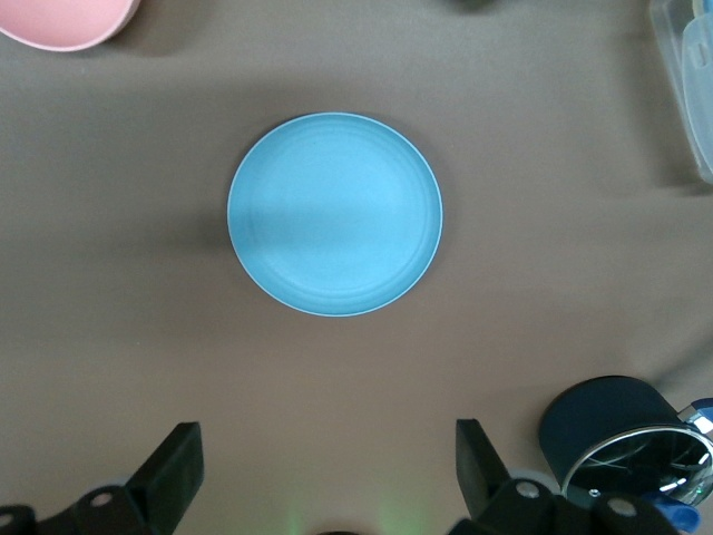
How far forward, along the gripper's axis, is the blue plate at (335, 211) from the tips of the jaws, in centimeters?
26.4 centimeters
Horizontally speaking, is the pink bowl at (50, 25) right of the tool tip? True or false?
false
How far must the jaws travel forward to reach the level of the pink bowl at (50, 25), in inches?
7.6 inches
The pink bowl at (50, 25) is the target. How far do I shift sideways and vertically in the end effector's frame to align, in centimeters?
22.3 centimeters left, then 22.6 centimeters up
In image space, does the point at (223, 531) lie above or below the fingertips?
below
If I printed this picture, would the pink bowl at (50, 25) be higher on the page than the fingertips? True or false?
true
